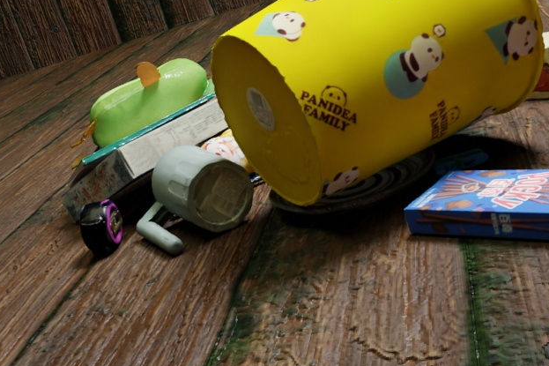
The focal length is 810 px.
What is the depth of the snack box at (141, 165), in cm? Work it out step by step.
Endpoints: (63, 204), (220, 108)
Actual size ≈ 23.8 cm
Size in the image = √((220 − 63)² + (204 − 108)²) = 184 px
Depth = focal length × actual size / size in the image = 810 × 23.8 / 184 = 104.8 cm
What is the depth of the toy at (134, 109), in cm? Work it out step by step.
Endpoints: (72, 146), (205, 72)
Actual size ≈ 22.1 cm
Size in the image = √((205 − 72)² + (146 − 72)²) = 152 px
Depth = focal length × actual size / size in the image = 810 × 22.1 / 152 = 117.8 cm
